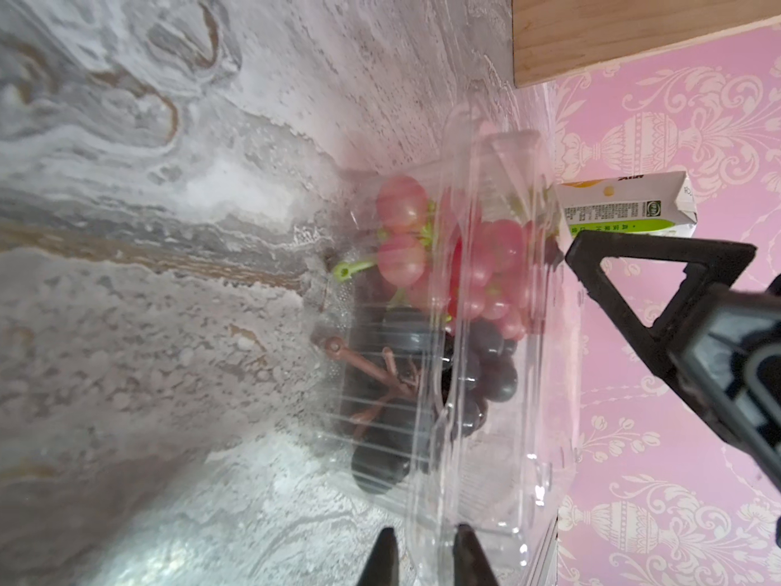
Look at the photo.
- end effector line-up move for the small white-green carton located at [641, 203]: 17 cm right, 4 cm up
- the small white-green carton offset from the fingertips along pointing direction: 25 cm
